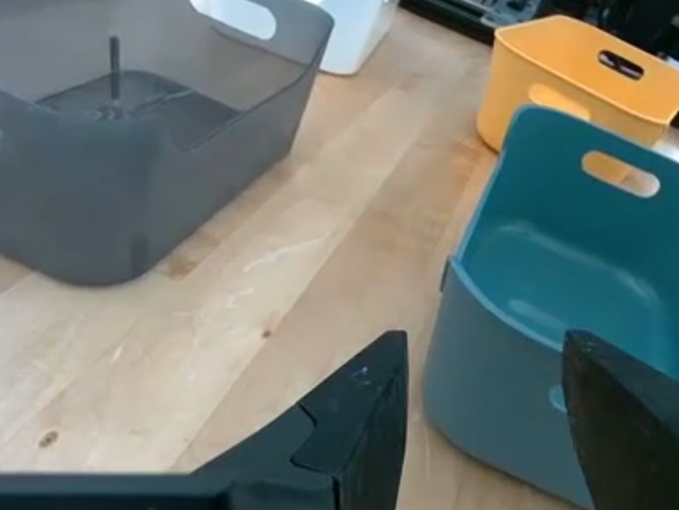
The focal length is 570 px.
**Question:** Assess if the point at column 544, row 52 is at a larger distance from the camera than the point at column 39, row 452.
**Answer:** Yes.

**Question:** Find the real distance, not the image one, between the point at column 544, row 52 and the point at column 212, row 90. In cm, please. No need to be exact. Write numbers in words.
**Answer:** Thirty-one centimetres.

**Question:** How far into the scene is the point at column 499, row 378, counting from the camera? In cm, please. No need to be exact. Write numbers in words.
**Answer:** Eighteen centimetres.

